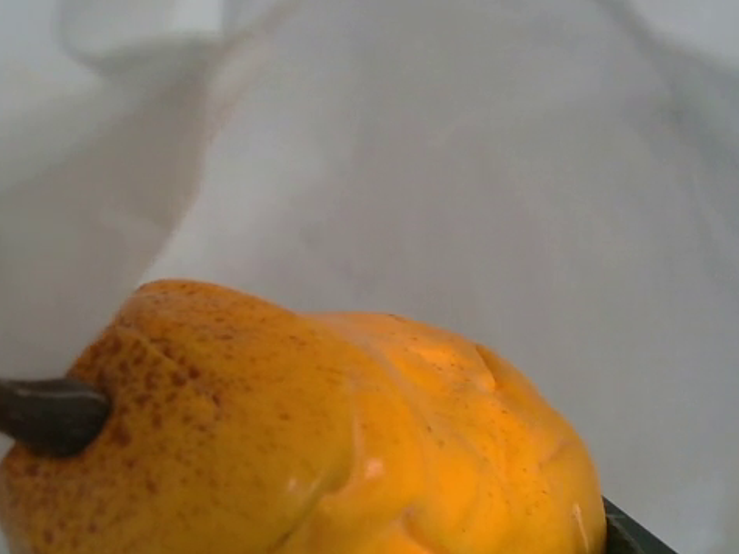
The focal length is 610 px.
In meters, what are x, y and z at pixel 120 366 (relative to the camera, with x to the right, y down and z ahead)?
(-0.029, 0.011, 0.070)

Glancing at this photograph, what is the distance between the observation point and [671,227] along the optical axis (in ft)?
0.724

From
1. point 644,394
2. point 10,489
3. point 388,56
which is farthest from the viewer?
point 388,56

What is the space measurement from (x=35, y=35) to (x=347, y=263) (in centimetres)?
13.2

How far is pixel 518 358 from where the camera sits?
7.23 inches

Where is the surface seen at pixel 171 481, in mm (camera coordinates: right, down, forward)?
(-20, 21, 60)

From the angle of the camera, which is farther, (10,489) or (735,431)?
(735,431)

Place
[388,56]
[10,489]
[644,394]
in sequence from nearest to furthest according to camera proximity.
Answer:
[10,489], [644,394], [388,56]

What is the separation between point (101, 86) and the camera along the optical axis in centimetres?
20.4

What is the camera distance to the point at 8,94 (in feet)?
0.644

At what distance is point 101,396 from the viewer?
2.69 inches

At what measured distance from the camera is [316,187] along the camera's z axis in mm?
198

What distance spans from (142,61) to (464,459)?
190 mm

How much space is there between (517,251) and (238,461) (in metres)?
0.156

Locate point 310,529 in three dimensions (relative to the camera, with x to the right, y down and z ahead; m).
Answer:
(-0.006, 0.025, 0.059)

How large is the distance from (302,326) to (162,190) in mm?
144

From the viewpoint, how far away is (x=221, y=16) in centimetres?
22.2

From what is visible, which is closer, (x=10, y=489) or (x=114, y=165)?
(x=10, y=489)

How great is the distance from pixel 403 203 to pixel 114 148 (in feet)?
0.319

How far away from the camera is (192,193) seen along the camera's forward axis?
0.666 ft

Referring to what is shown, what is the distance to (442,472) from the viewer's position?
0.067 metres

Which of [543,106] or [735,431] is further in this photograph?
[543,106]

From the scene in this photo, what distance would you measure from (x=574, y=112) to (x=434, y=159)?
6.5cm
